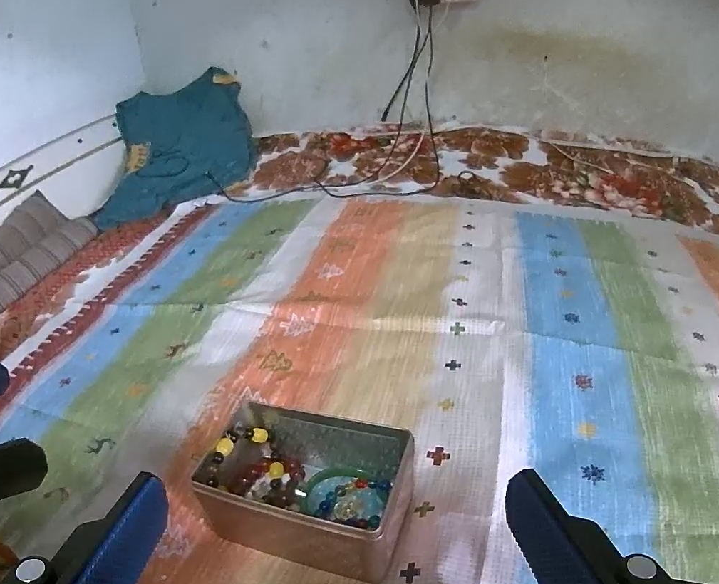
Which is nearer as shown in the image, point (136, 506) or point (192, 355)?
point (136, 506)

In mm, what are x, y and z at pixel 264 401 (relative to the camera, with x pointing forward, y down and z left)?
(416, 107, 94)

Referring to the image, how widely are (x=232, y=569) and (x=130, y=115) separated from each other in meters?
1.31

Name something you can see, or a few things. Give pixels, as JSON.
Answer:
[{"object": "green ring-shaped bangle", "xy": [328, 481]}]

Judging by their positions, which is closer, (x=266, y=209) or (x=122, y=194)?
(x=266, y=209)

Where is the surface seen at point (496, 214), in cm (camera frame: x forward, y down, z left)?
(76.3, -14.6, -24.6)

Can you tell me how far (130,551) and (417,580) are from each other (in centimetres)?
23.5

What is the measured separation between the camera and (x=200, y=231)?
0.81 m

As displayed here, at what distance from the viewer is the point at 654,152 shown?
89.8cm

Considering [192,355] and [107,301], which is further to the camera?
[107,301]

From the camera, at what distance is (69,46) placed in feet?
3.05

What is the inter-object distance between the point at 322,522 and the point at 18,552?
11.13 inches

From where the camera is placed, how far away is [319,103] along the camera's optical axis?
3.832 feet

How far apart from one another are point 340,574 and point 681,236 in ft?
2.72

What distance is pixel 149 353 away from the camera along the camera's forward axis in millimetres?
501

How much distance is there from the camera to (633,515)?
266 mm

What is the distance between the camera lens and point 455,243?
26.36 inches

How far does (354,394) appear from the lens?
42.2 cm
